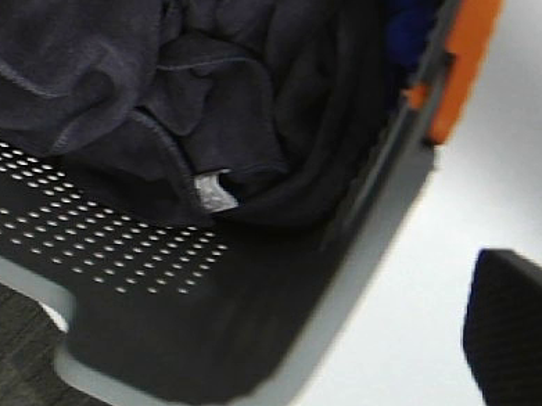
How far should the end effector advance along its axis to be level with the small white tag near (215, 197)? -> 21.3 cm.
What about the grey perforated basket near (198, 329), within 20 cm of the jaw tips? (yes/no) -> Yes.
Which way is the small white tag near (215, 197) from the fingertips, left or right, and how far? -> Right by 1.2 cm.
